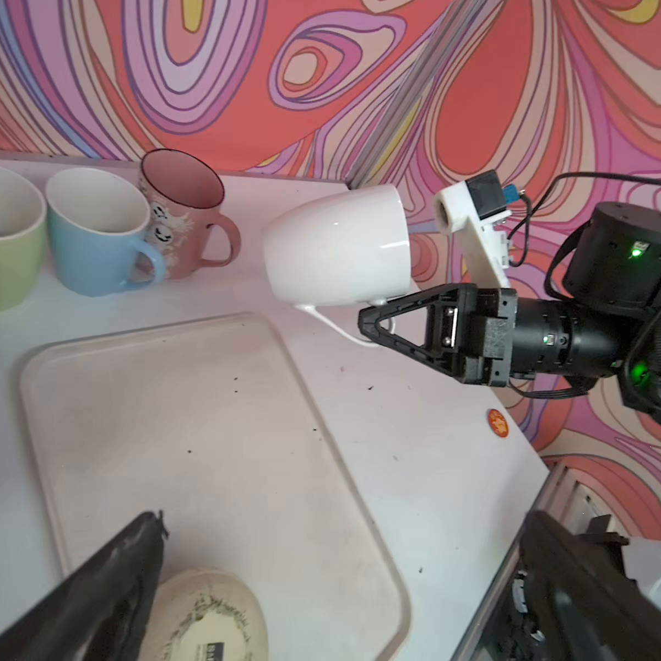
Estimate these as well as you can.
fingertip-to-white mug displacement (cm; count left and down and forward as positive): 0.0, -1.9, 19.2
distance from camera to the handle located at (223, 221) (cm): 41.0
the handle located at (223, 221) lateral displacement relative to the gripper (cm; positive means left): 12.7
